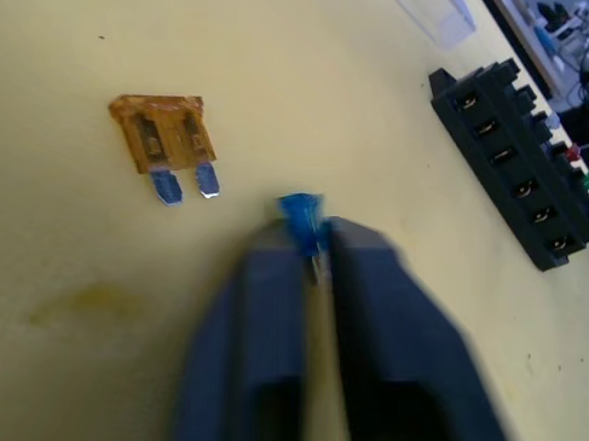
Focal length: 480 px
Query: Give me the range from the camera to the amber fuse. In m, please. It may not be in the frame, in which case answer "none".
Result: 0.093
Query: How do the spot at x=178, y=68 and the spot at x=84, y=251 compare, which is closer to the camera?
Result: spot at x=84, y=251
